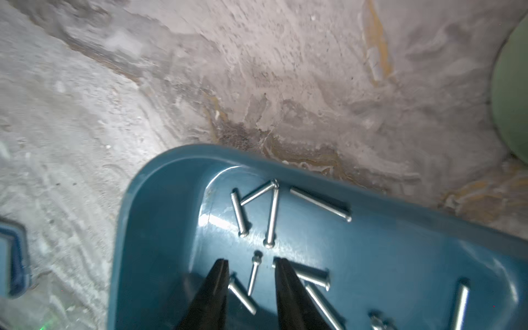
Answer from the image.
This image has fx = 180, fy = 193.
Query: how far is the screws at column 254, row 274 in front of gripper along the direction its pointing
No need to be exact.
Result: 3 centimeters
